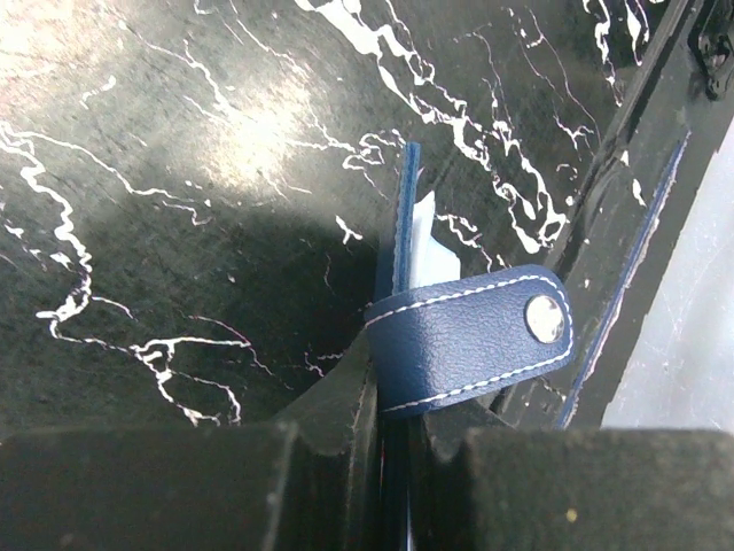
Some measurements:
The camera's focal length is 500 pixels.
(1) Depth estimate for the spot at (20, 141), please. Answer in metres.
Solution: I'd estimate 0.148 m.
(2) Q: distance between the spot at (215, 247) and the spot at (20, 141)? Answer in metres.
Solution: About 0.064 m apart.
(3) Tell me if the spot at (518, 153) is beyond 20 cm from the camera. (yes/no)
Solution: yes
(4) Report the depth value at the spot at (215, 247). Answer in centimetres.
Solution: That's 18.5 cm.
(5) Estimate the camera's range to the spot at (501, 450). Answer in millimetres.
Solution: Its depth is about 32 mm.
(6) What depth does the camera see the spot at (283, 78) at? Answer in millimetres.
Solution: Its depth is about 191 mm.
